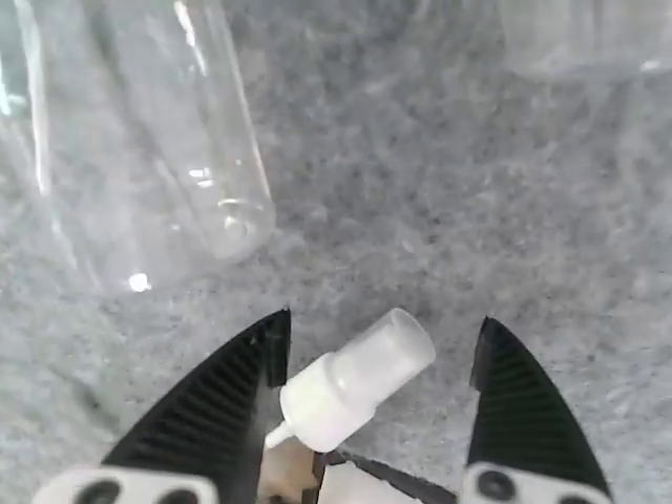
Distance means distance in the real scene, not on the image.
Point (253, 380) lies at a distance from point (22, 316) of about 93 mm.
Point (254, 349) is at a depth of 111 mm.
From the lens, point (239, 395) is about 99 mm away.
From the viewpoint of this photo, point (222, 363) is 105 mm away.
Weighing point (253, 380) against point (16, 197) for camera distance, the nearer is point (253, 380).
The range from the camera to point (22, 316) is 148 mm.
The camera depth at point (211, 402) is 96 mm.
In the real scene, point (211, 402) and point (254, 349) are separated by 18 mm, point to point.
